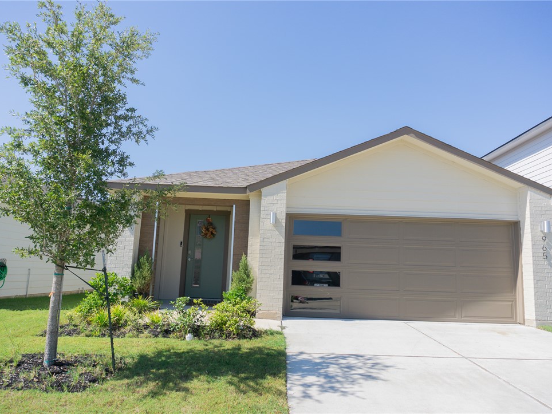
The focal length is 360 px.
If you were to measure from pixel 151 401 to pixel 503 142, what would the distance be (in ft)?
53.8

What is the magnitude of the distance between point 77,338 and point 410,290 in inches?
271

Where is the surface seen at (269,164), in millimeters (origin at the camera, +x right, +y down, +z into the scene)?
(-219, -1568, 13063)

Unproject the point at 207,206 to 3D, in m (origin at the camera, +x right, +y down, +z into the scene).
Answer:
(-1.89, -0.01, 9.78)

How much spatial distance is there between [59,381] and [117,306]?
2.97m

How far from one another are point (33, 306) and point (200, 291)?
4.01 metres

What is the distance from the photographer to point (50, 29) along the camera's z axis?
14.7ft

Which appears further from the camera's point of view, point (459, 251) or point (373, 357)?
point (459, 251)

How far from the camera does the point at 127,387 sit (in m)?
3.80

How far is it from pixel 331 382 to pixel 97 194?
369cm

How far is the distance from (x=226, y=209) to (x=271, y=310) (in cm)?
343

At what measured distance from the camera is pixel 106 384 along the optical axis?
12.7ft

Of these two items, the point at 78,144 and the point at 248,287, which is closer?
the point at 78,144

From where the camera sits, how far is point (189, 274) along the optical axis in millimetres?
10094

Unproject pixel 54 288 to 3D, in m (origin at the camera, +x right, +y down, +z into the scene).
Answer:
(-2.80, 1.03, 4.50)

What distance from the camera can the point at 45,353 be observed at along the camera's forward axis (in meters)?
4.35

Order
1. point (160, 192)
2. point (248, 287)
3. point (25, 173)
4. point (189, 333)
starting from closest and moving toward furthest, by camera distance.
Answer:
point (25, 173) → point (160, 192) → point (189, 333) → point (248, 287)

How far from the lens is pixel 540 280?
8.06m

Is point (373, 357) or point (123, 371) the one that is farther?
point (373, 357)

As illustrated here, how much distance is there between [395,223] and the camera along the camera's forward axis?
864 cm

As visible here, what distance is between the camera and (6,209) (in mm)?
4110

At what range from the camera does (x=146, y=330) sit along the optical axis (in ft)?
20.6

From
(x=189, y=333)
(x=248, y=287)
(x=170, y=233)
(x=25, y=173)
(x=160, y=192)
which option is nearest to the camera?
(x=25, y=173)
